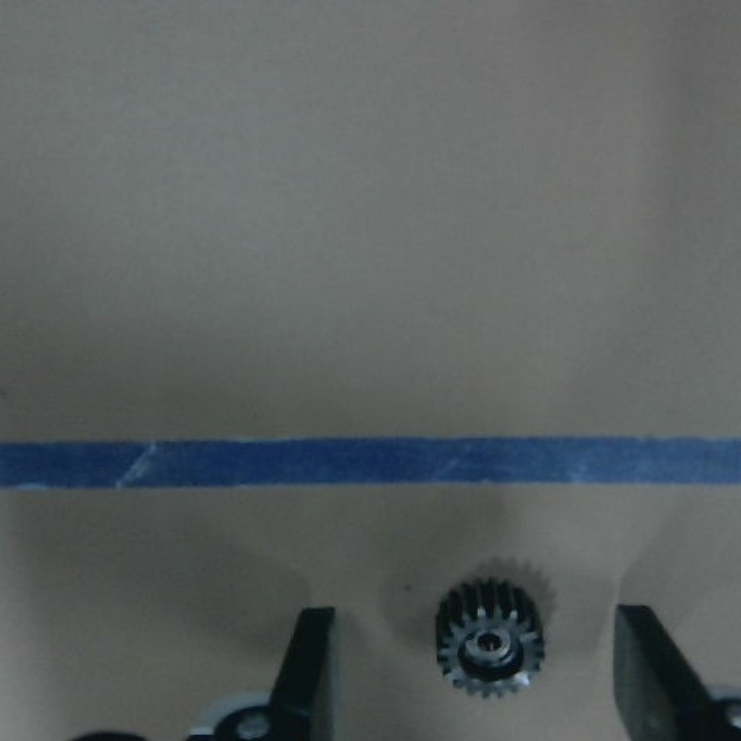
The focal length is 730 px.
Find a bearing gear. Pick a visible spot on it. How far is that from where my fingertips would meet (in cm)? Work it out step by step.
Where the fingertips would meet: pixel (473, 643), depth: about 16.0 cm
Bearing gear: pixel (487, 618), depth: about 14.6 cm
Ahead = object depth - fingertip depth = 14.6 - 16.0 = -1.4 cm
Right of the fingertips: about 0.2 cm
Down from the fingertips: about -1.0 cm
Straight-line distance = sqrt(ahead^2 + right^2 + down^2) = sqrt((-1.4)^2 + 0.2^2 + (-1.0)^2) = 1.7 cm
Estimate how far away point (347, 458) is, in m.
0.144
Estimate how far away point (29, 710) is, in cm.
16.4
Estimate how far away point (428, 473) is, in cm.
14.5
